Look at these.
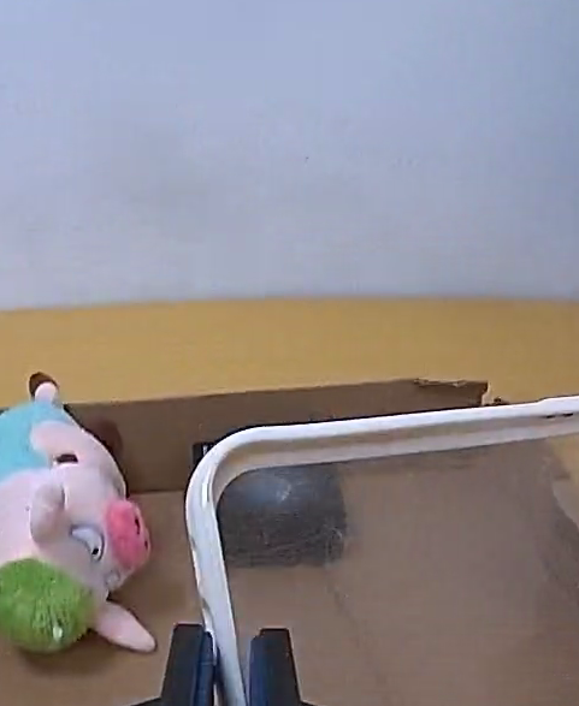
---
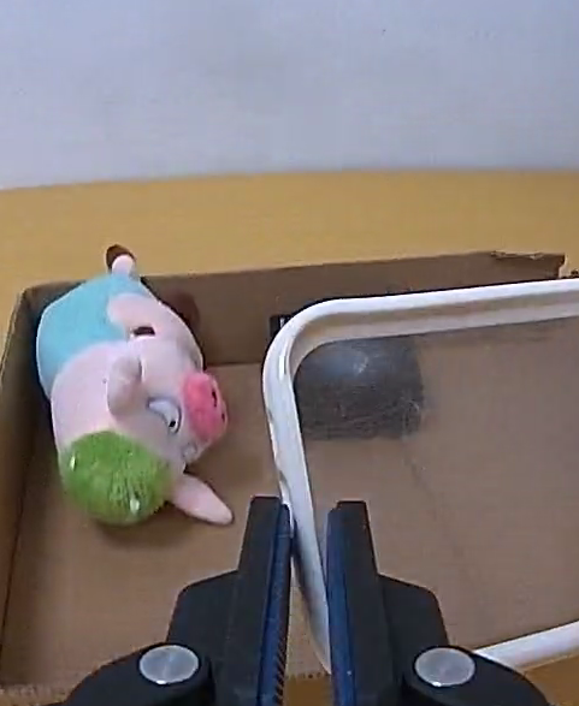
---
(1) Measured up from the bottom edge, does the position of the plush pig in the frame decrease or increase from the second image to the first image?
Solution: decrease
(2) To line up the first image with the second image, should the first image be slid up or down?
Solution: up
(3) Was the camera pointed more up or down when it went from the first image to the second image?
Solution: down
